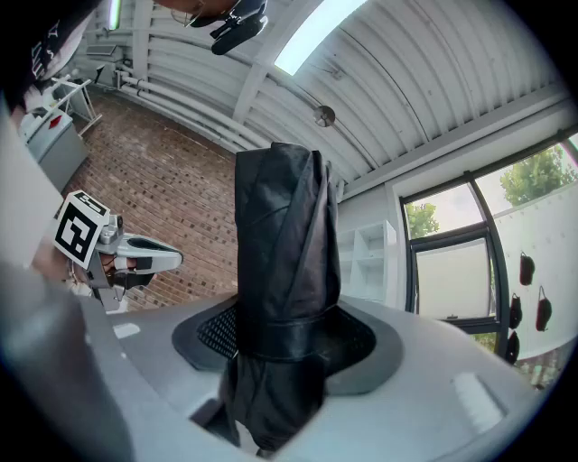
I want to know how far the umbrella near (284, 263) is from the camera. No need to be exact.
7 cm
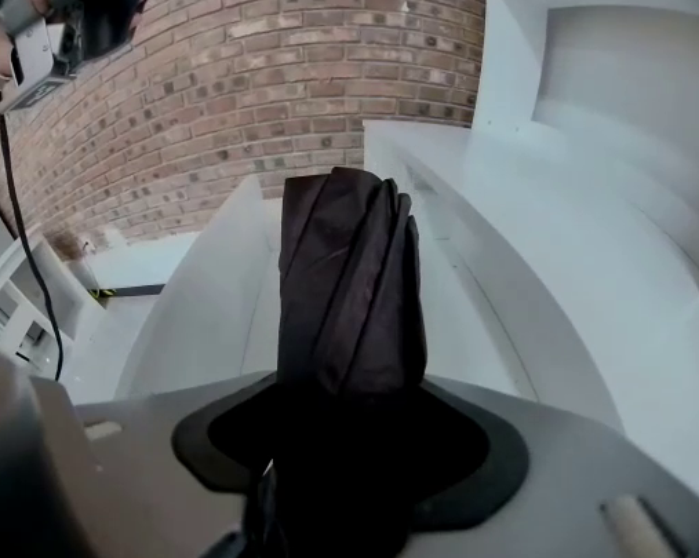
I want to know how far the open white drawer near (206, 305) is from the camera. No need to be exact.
15 cm
